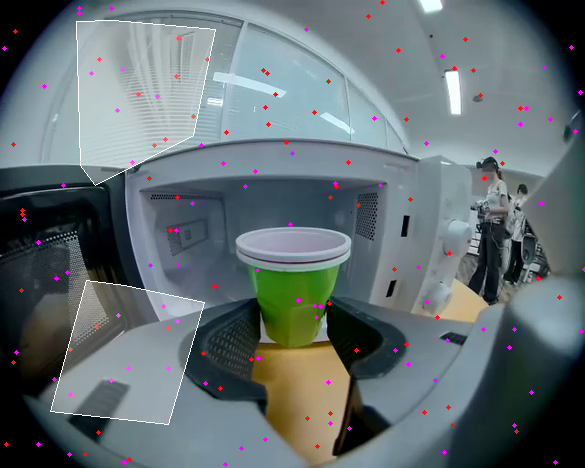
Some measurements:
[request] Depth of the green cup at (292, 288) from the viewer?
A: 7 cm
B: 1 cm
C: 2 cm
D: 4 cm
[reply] A
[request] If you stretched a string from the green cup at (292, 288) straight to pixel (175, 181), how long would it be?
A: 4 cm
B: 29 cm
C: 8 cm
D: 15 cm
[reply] D
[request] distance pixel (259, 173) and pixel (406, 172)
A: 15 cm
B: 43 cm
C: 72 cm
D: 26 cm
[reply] A
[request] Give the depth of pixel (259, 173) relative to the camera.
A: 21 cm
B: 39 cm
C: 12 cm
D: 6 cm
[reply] C
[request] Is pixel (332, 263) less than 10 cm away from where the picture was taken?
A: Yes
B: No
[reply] A
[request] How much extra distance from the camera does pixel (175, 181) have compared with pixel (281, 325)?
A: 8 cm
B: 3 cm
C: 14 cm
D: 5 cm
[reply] B
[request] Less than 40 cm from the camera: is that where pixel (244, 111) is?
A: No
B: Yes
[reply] A
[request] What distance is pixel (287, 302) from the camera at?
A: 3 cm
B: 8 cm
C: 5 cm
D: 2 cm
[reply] B
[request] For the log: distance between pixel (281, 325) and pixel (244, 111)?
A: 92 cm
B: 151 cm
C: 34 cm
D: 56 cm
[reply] A
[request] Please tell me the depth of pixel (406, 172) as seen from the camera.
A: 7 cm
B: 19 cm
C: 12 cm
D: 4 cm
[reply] C
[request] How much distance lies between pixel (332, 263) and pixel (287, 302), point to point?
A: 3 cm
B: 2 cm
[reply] A
